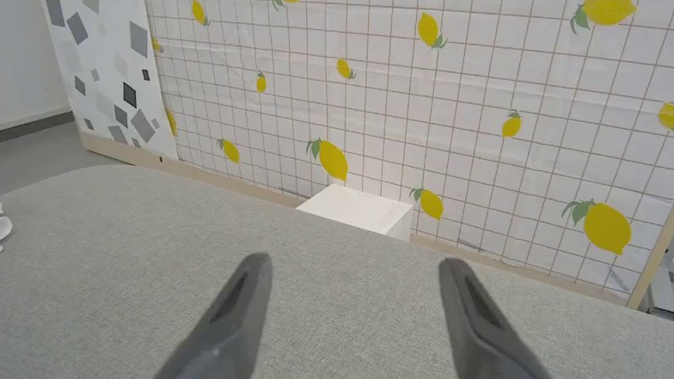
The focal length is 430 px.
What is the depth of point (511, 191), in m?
0.836
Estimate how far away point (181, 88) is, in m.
1.195
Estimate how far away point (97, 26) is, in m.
1.243
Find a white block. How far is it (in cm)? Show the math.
Pixel: (368, 211)
Edge pixels: (313, 196), (411, 222)
Span in pixels = sqrt((411 - 313)**2 + (222 - 196)**2) = 101 px
Real span ~ 23.8 cm
Depth = focal length * real span / span in pixels = 430 * 23.8 / 101 = 101.3 cm
